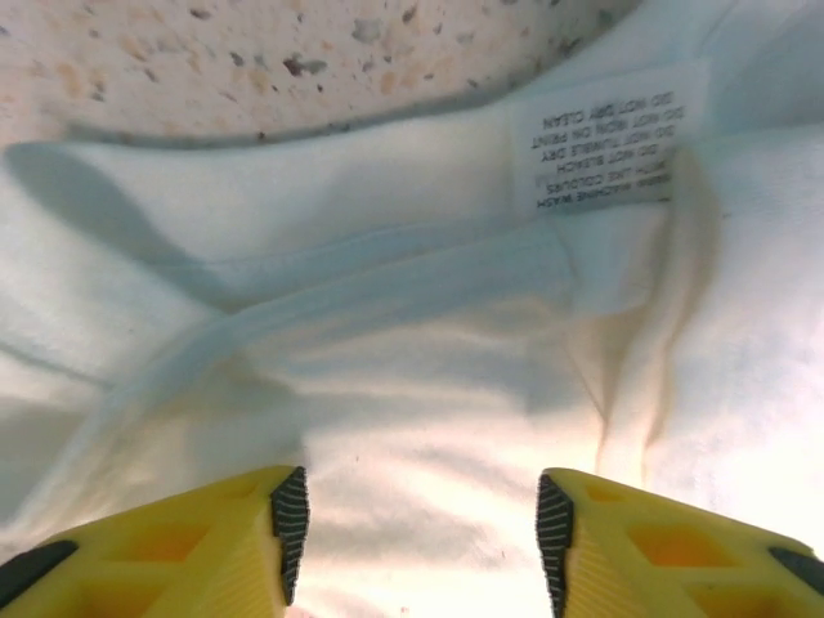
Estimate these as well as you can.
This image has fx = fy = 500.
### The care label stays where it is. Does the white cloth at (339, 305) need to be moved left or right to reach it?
Right.

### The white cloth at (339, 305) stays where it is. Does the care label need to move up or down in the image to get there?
Down.

